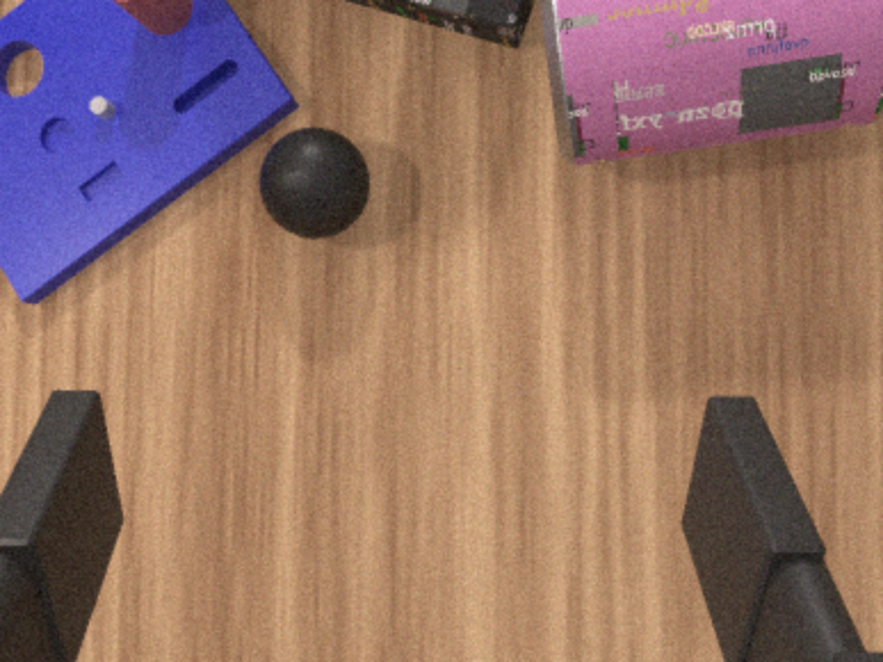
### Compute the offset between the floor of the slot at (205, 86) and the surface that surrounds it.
1 centimeter

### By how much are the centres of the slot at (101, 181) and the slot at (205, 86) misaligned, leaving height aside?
6 centimeters

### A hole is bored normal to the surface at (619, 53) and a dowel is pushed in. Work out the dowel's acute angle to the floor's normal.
20°

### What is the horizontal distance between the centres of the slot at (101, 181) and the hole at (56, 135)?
3 centimeters

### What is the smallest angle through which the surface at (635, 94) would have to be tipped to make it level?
41°

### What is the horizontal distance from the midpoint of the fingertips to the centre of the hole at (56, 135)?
24 centimeters

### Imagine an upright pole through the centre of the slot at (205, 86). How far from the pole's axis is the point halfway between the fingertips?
19 centimeters

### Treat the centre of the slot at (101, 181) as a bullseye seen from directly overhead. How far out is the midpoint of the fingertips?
21 centimeters

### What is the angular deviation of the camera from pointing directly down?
10°

